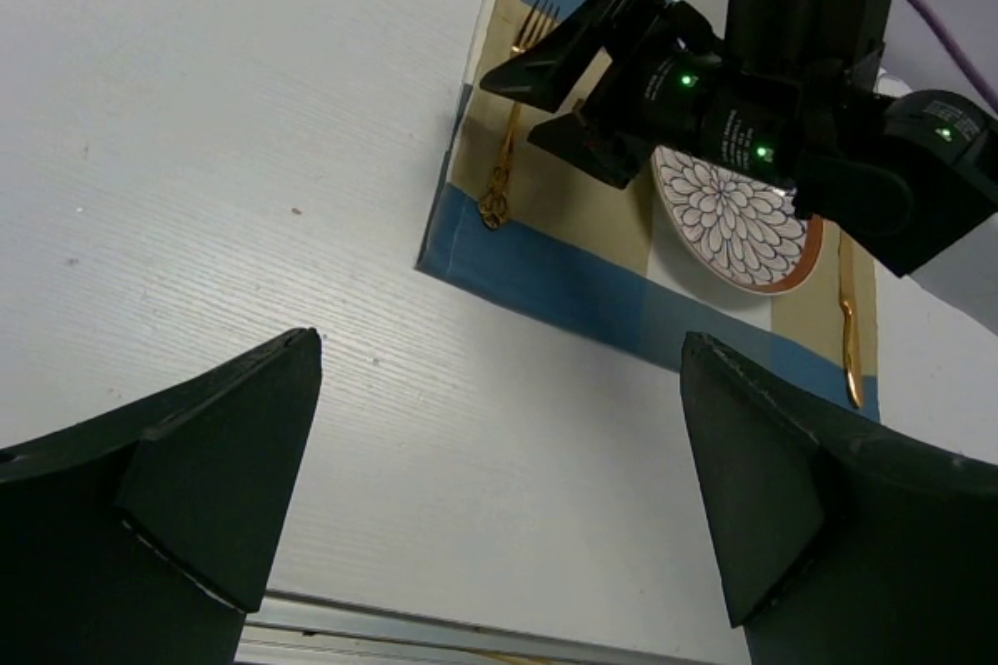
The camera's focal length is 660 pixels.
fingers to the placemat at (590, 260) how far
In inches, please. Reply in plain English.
My estimate: 14.1 inches.
